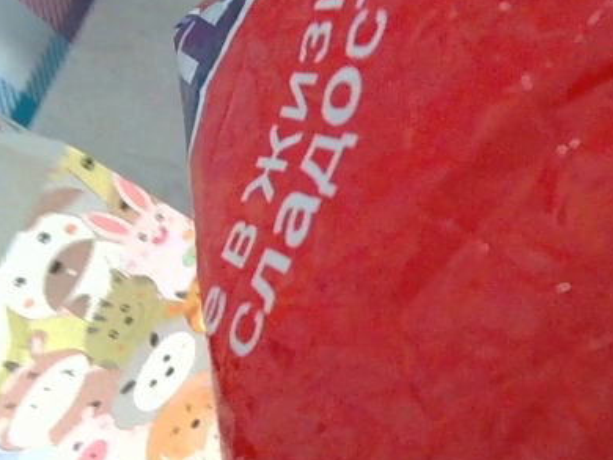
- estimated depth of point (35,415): 0.30 meters.
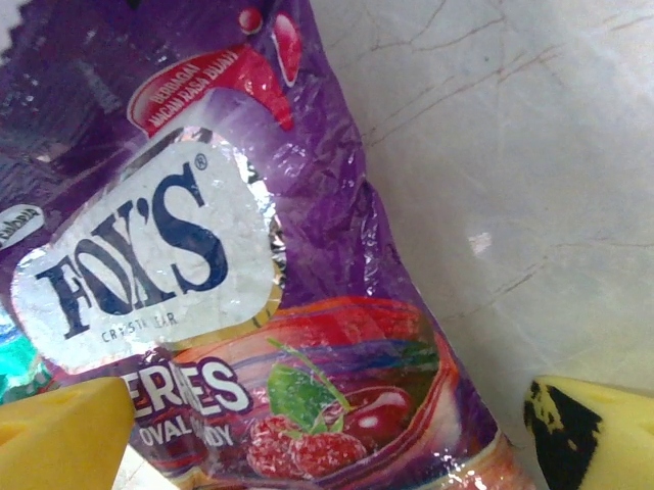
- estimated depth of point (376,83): 0.07 meters.
